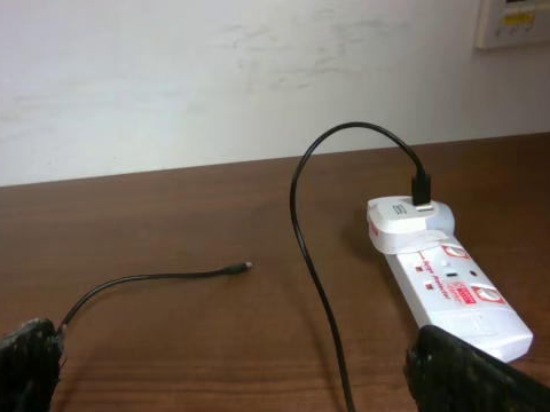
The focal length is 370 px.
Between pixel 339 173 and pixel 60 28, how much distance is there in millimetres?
458

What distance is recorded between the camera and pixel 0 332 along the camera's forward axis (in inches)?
12.73

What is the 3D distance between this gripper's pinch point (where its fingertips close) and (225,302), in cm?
25.8

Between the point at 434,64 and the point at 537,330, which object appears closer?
the point at 537,330

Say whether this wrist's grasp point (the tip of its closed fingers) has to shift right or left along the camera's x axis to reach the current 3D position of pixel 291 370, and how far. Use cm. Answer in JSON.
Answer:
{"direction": "right", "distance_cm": 2.1}

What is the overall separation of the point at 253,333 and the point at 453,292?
0.16m

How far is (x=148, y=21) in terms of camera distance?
1.679 feet

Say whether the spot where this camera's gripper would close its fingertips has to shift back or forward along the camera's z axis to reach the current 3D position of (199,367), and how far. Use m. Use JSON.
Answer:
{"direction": "forward", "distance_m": 0.189}

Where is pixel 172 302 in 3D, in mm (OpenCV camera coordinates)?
(-98, 92, 347)

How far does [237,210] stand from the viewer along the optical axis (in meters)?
0.49

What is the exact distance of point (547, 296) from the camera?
1.082 feet

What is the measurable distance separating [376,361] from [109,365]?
209 mm

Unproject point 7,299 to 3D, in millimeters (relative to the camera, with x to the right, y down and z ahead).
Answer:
(-281, 98, 362)

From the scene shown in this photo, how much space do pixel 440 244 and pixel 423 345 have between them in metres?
0.28

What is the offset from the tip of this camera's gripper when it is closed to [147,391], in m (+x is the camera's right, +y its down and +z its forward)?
(-0.085, 0.104, 0.173)

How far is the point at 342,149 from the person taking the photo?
63.0cm

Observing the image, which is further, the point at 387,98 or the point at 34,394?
the point at 387,98

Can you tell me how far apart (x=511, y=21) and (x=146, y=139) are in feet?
1.81

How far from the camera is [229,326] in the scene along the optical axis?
319 mm

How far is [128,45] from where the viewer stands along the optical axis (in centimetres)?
52.4

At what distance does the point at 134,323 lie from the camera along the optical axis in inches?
12.83

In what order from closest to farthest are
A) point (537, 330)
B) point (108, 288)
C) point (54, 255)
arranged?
1. point (537, 330)
2. point (108, 288)
3. point (54, 255)

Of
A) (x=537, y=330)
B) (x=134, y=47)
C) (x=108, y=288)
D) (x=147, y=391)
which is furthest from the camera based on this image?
(x=134, y=47)

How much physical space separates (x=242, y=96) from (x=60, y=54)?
279mm

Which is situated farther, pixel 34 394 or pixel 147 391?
pixel 147 391

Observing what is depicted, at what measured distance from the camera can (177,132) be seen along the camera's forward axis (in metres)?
0.59

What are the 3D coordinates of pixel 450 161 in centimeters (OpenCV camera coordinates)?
(25.3, -6.4, 56.5)
